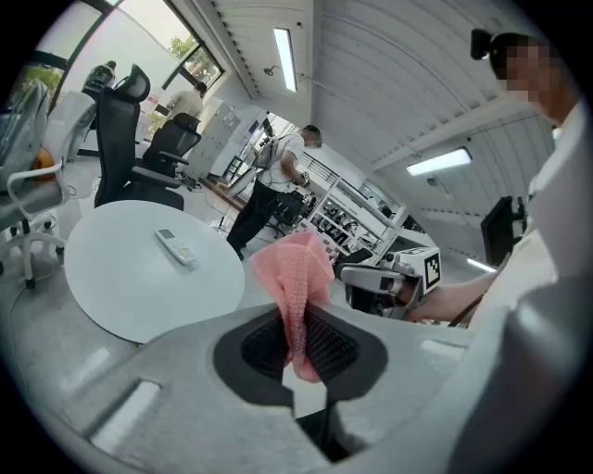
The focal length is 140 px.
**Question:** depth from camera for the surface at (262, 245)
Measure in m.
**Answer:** Approximately 2.350 metres

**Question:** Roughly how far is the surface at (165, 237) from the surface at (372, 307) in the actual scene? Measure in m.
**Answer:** Approximately 0.504 metres

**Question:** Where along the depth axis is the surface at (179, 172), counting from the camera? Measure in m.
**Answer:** Approximately 2.208 metres

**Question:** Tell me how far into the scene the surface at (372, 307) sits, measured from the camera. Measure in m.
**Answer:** Approximately 0.196 metres

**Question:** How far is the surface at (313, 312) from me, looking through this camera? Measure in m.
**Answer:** Approximately 0.093 metres

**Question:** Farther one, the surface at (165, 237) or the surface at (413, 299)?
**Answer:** The surface at (165, 237)

